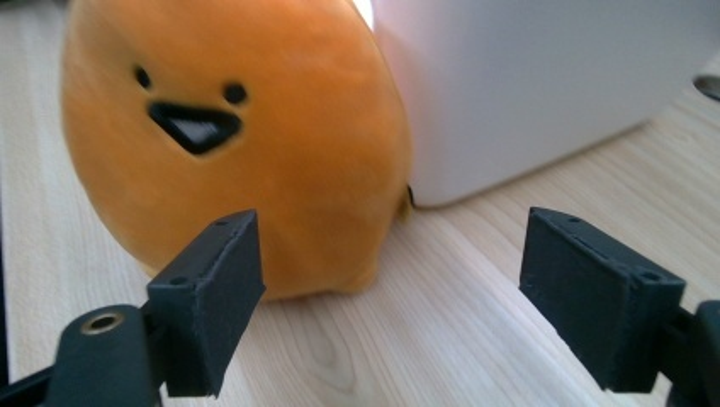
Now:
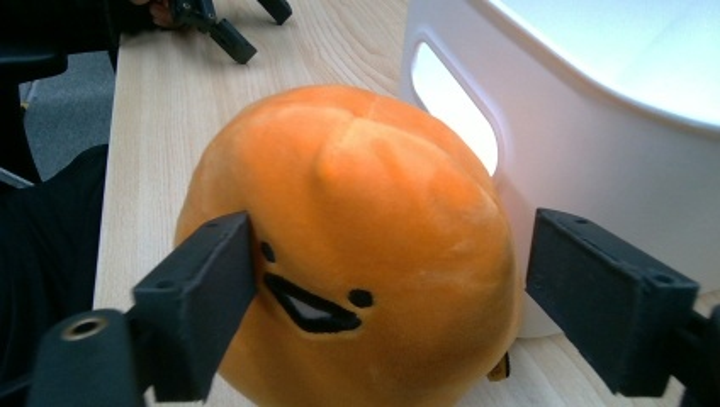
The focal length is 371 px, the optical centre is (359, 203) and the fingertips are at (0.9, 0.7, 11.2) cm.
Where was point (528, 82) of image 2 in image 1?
out of view
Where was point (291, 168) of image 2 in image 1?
out of view
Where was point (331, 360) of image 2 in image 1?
[230, 180]
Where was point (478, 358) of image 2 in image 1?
[366, 160]
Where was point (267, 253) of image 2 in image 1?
[142, 79]
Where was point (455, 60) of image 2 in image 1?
out of view
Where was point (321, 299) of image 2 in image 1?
[201, 110]
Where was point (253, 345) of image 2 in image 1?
[158, 193]
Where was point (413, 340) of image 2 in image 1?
[295, 134]
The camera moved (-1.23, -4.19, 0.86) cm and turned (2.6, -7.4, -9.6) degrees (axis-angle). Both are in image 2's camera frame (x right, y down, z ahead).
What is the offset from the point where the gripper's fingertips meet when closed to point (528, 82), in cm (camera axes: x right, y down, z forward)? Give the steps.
In image 1: out of view, so can't triangulate
Estimated depth ≈ 11.1 cm
Right of the camera = (x − centre x) × depth ÷ focal length = (528 − 359) × 11.1 ÷ 371 = 5.1 cm
Down from the camera = (y − centre y) × depth ÷ focal length = (82 − 203) × 11.1 ÷ 371 = -3.6 cm
Offset = (right, down, depth) − fingertips = (5.1, -3.6, 11.1) − (0.9, 0.7, 11.2) = (4.2, -4.3, -0.1) cm
Between the fingers? no
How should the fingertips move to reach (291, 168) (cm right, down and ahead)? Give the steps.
In image 1: out of view, so can't triangulate
Estimated depth ≈ 8.1 cm
Right of the camera = (x − centre x) × depth ÷ focal length = (291 − 359) × 8.1 ÷ 371 = -1.5 cm
Down from the camera = (y − centre y) × depth ÷ focal length = (168 − 203) × 8.1 ÷ 371 = -0.8 cm
Offset = (right, down, depth) − fingertips = (-1.5, -0.8, 8.1) − (0.9, 0.7, 11.2) = (-2.4, -1.5, -3.1) cm
Between the fingers? no
